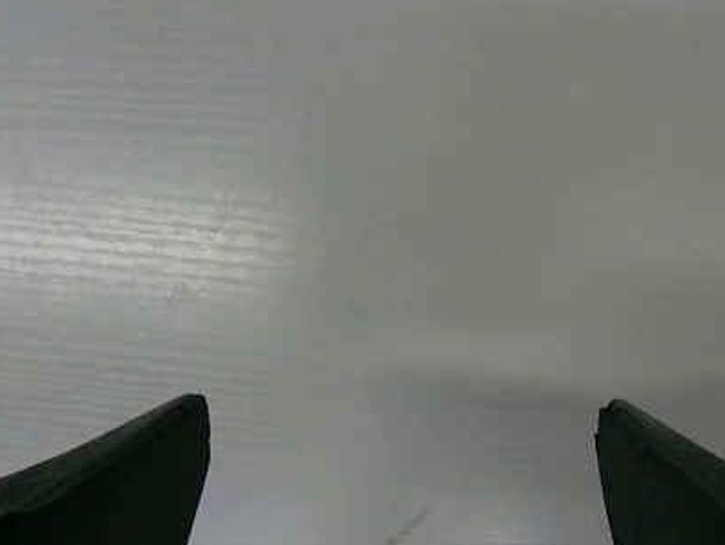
Looking at this photo, what's the depth of pixel <211, 524> (centimeters)?
=> Approx. 25.9 centimeters
Looking at this photo, what's the depth of pixel <184, 67> (centimeters)?
=> Approx. 26.1 centimeters
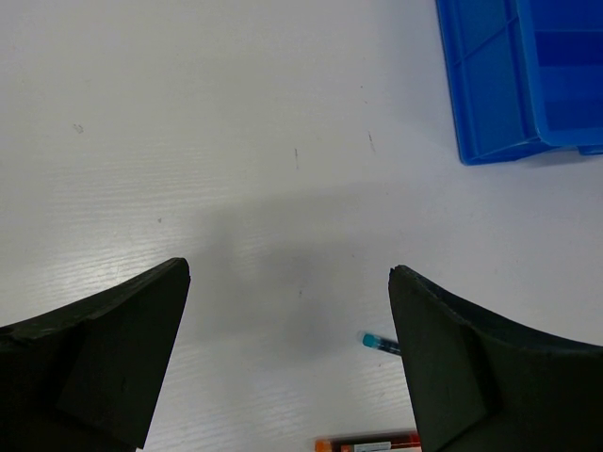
Looking at this photo, what's the depth of pixel <490, 36> (centimeters)?
=> Approx. 26.8 centimeters
Looking at this photo, what's the depth of pixel <68, 174> (centimeters)?
=> Approx. 25.0 centimeters
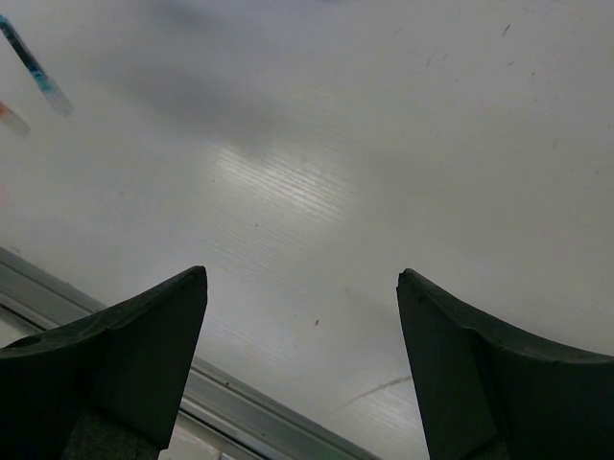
Looking at this photo, what's the depth of pixel <237, 172> (centimeters)?
=> Approx. 34.6 centimeters
Looking at this photo, what's the depth of pixel <230, 264> (centimeters)?
=> Approx. 34.5 centimeters
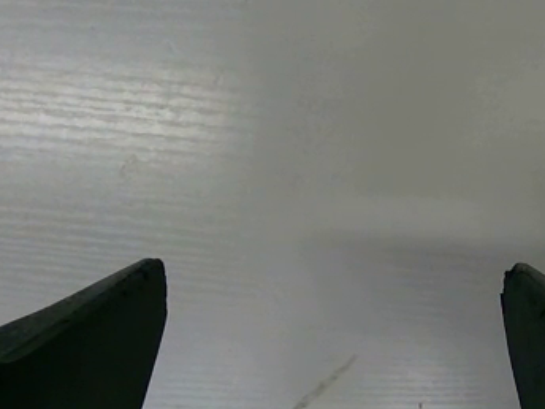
Looking at this photo, what's the depth of pixel <349, 179> (centimeters)?
=> Approx. 24.8 centimeters
Looking at this photo, what's the depth of pixel <366, 205> (centimeters)?
=> Approx. 24.8 centimeters
